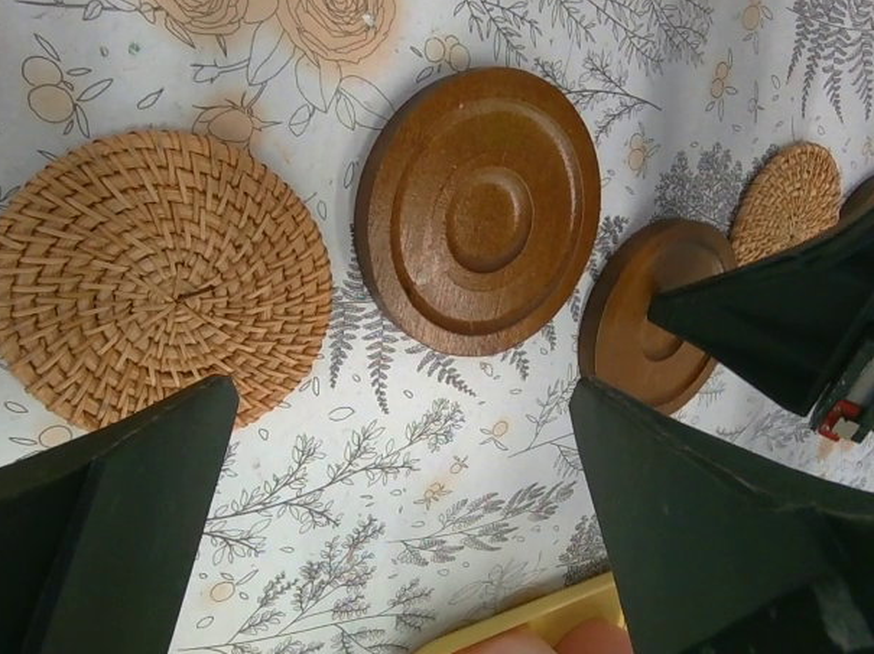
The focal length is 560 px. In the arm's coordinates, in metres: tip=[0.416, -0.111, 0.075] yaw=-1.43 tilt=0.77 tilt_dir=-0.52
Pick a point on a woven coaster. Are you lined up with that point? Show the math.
Woven coaster: pixel (156, 263)
Where the gripper would land, going straight down: (322, 328)
Offset right in the picture ≈ -0.050 m
Offset up in the picture ≈ 0.028 m
Picture right, in the arm's axes = (cos(yaw), sin(yaw)) = (cos(-1.43), sin(-1.43)) = (0.140, -0.990)
Picture up, in the arm's axes = (-sin(yaw), cos(yaw)) = (0.990, 0.140)
Move = offset right × picture right + offset up × picture up = -0.050 × (0.140, -0.990) + 0.028 × (0.990, 0.140) = (0.021, 0.053) m
Goal = tip + move = (0.416, -0.111) + (0.021, 0.053) = (0.437, -0.058) m
Distance to move = √(0.021² + 0.053²) = 0.057 m
Lined up (within 0.02 m)? 0.057 ≥ 0.02, so no
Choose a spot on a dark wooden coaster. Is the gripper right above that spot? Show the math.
Dark wooden coaster: pixel (477, 210)
Where the gripper would land, going straight down: (322, 328)
Offset right in the picture ≈ 0.066 m
Offset up in the picture ≈ 0.037 m
Picture right, in the arm's axes = (cos(yaw), sin(yaw)) = (cos(-1.43), sin(-1.43)) = (0.140, -0.990)
Picture up, in the arm's axes = (-sin(yaw), cos(yaw)) = (0.990, 0.140)
Move = offset right × picture right + offset up × picture up = 0.066 × (0.140, -0.990) + 0.037 × (0.990, 0.140) = (0.046, -0.060) m
Goal = tip + move = (0.416, -0.111) + (0.046, -0.060) = (0.462, -0.171) m
Distance to move = √(0.046² + (-0.060)²) = 0.076 m
Lined up (within 0.02 m)? 0.076 ≥ 0.02, so no
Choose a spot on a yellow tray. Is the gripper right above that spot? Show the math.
Yellow tray: pixel (554, 614)
Where the gripper would land, going straight down: (322, 328)
Offset right in the picture ≈ 0.134 m
Offset up in the picture ≈ -0.196 m
Picture right, in the arm's axes = (cos(yaw), sin(yaw)) = (cos(-1.43), sin(-1.43)) = (0.140, -0.990)
Picture up, in the arm's axes = (-sin(yaw), cos(yaw)) = (0.990, 0.140)
Move = offset right × picture right + offset up × picture up = 0.134 × (0.140, -0.990) + (-0.196) × (0.990, 0.140) = (-0.175, -0.160) m
Goal = tip + move = (0.416, -0.111) + (-0.175, -0.160) = (0.241, -0.271) m
Distance to move = √((-0.175)² + (-0.160)²) = 0.237 m
Lined up (within 0.02 m)? 0.237 ≥ 0.02, so no
